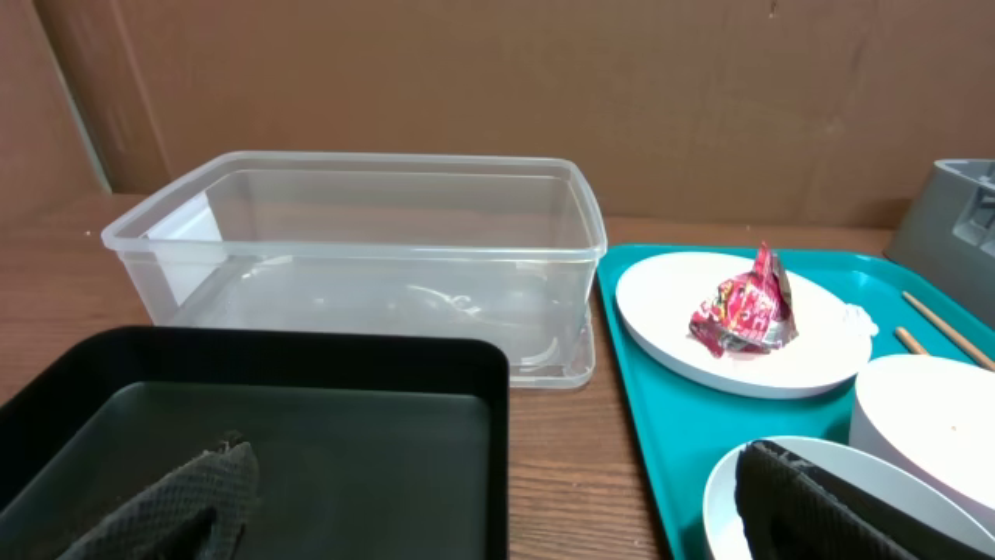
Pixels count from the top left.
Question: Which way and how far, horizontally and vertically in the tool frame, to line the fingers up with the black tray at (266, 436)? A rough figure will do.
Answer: 5 in to the left, 6 in down

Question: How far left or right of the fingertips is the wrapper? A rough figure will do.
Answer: 7 in to the right

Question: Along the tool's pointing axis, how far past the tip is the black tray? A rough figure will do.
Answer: 6 in

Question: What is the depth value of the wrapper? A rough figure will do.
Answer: 14 in

